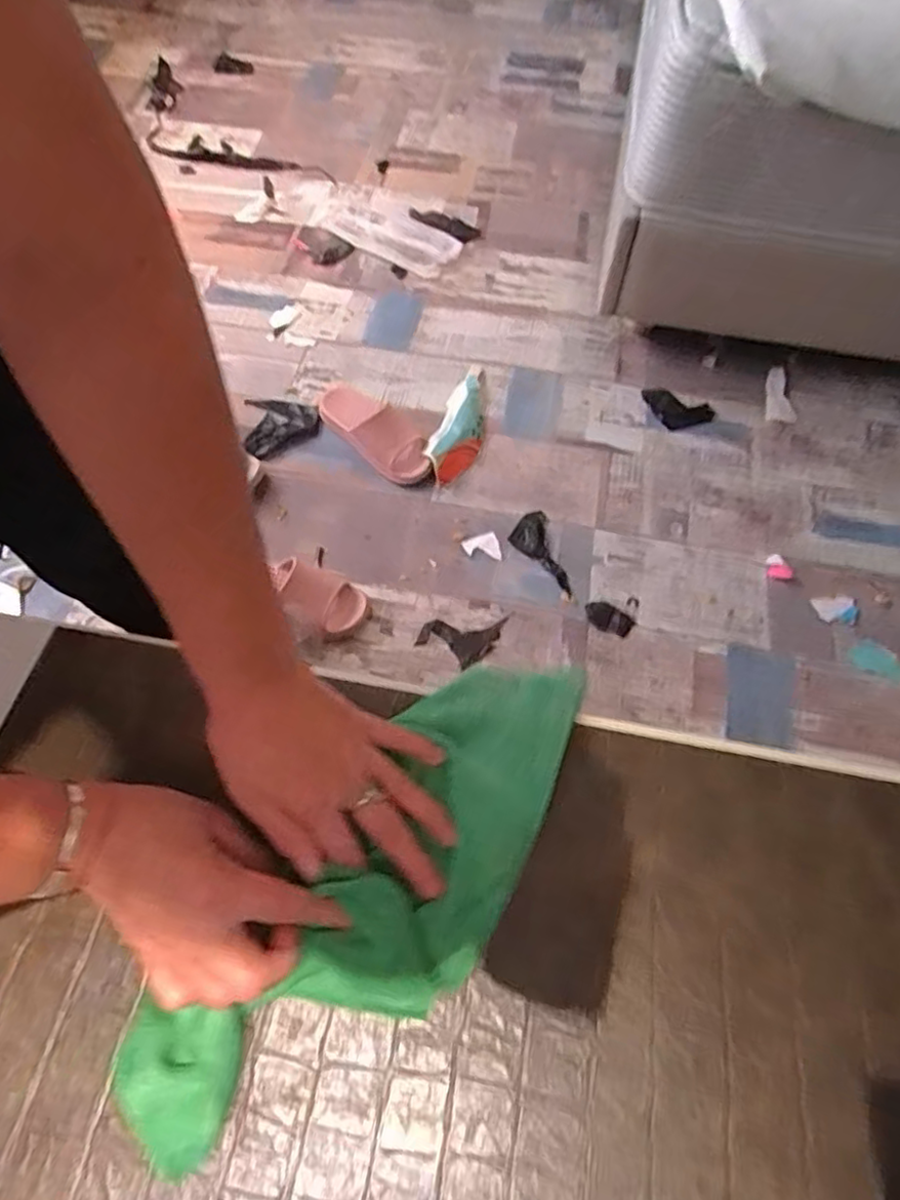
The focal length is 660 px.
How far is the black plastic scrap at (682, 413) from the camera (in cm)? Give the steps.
Edge pixels: (641, 395), (713, 421)
Actual size ≈ 14.0 cm
Apparent size = √((713 − 641)² + (421 − 395)²) = 77 px
Distance from the camera = focal length × actual size ÷ apparent size = 660 × 14.0 ÷ 77 = 120.0 cm
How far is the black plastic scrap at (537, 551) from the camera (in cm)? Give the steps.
Edge pixels: (508, 536), (572, 598)
Actual size ≈ 14.4 cm
Apparent size = √((572 − 508)² + (598 − 536)²) = 89 px
Distance from the camera = focal length × actual size ÷ apparent size = 660 × 14.4 ÷ 89 = 106.8 cm
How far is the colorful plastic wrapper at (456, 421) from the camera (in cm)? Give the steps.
Edge pixels: (485, 381), (435, 481)
Actual size ≈ 19.7 cm
Apparent size = √((485 − 435)² + (481 − 381)²) = 112 px
Distance from the camera = focal length × actual size ÷ apparent size = 660 × 19.7 ÷ 112 = 116.1 cm
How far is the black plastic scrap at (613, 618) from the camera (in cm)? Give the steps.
Edge pixels: (584, 607), (633, 629)
Actual size ≈ 8.1 cm
Apparent size = √((633 − 584)² + (629 − 607)²) = 54 px
Distance from the camera = focal length × actual size ÷ apparent size = 660 × 8.1 ÷ 54 = 99.0 cm
